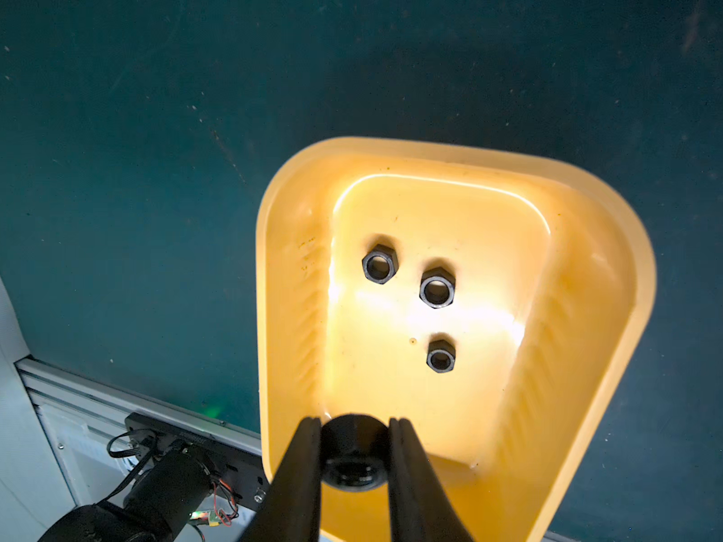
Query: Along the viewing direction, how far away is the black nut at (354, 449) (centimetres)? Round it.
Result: 7 cm
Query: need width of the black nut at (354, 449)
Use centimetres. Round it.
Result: 2 cm
